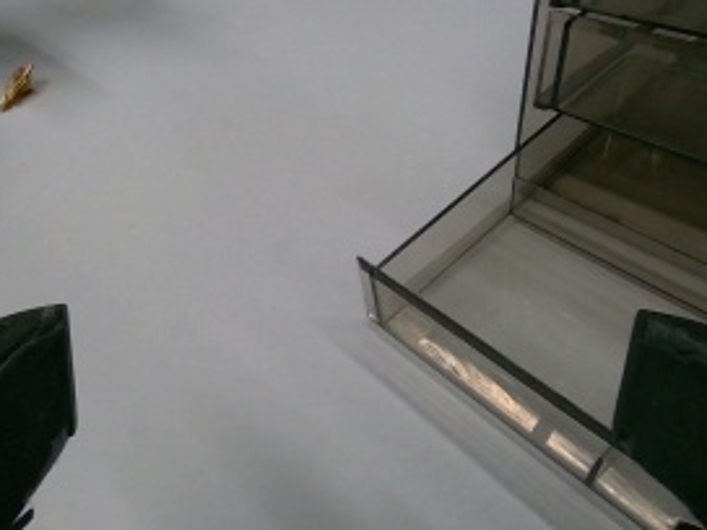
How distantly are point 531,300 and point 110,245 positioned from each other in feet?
0.54

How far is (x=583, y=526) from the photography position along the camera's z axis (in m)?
0.14

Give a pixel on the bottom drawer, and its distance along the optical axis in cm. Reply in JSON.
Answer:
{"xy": [502, 320], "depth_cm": 18.4}

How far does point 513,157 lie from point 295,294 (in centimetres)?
8.7

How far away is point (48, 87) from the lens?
0.33 m

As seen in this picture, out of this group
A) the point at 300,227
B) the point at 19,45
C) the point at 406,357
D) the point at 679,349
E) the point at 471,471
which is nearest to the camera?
the point at 679,349

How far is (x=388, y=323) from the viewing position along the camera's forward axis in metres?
0.18

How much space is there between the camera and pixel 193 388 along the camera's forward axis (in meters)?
0.18

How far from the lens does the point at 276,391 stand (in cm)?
17.6

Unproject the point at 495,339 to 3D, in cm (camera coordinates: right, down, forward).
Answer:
(4.3, 2.3, 18.0)

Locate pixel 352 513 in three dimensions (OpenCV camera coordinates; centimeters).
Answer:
(-0.1, 6.6, 14.9)

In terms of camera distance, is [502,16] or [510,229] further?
[502,16]

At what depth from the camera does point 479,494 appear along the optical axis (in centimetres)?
15.0

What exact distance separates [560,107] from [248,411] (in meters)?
0.14

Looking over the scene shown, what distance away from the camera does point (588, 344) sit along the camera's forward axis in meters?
0.17

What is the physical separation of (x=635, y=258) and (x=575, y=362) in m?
0.05

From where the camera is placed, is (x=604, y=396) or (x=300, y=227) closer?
(x=604, y=396)

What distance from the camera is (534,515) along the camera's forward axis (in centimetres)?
14.6
